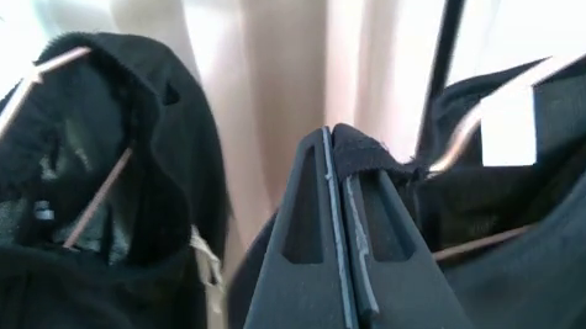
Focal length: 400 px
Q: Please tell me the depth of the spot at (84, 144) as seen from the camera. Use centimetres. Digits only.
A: 35.2
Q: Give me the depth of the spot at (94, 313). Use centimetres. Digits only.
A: 32.1
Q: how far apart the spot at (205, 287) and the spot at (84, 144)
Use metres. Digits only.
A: 0.198
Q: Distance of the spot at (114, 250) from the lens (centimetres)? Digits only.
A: 41.4
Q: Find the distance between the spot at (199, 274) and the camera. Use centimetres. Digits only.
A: 41.9
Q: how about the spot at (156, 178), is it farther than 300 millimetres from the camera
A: yes
